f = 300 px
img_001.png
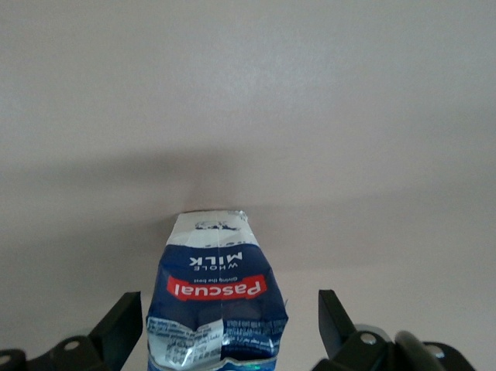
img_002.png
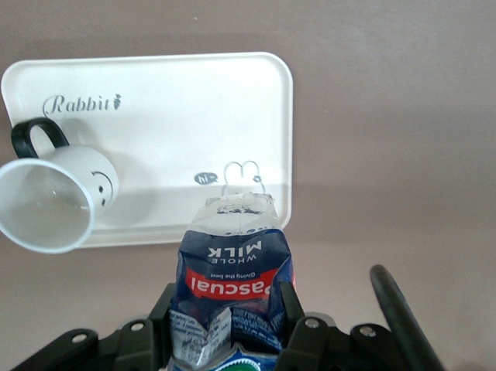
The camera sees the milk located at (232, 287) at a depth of 12.7 cm.
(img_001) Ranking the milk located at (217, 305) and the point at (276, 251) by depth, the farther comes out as the point at (276, 251).
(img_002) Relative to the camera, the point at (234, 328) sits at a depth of 11.7 cm.
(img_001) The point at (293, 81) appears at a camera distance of 30.4 cm.
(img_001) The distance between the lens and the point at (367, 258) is 36.1 cm.
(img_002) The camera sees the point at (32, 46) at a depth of 30.9 cm.
